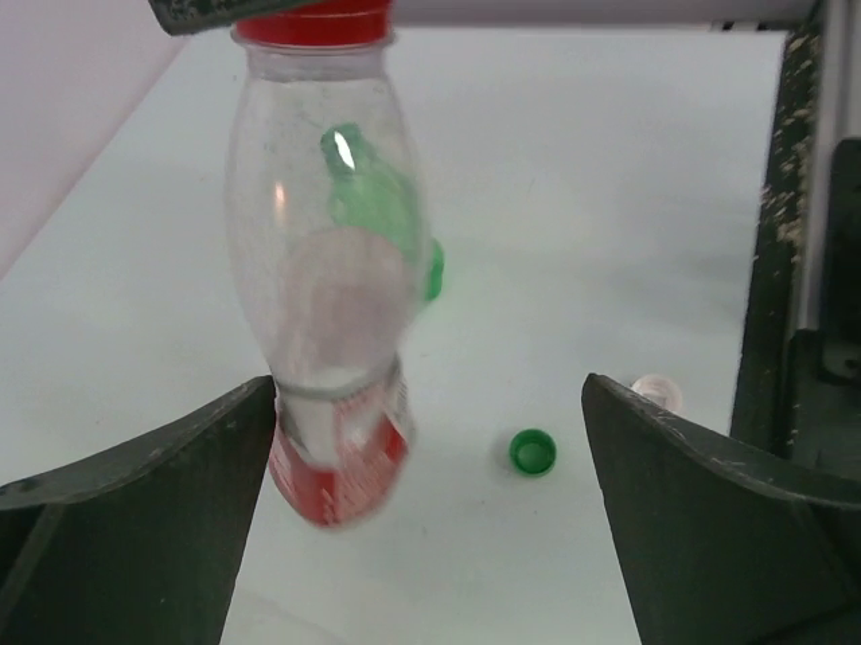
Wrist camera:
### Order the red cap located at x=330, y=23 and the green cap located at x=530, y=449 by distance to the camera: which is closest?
The nearer one is the red cap.

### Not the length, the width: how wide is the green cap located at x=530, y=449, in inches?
My estimate is 1.2 in.

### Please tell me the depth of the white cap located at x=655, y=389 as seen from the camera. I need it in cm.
Close to 34.4 cm.

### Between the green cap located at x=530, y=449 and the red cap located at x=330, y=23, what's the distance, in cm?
Just about 29.4 cm.

